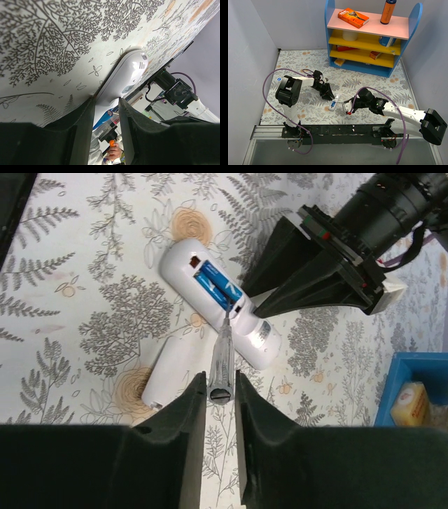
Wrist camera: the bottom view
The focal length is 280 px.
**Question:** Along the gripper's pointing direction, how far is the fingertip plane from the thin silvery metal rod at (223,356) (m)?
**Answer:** Estimated 0.012 m.

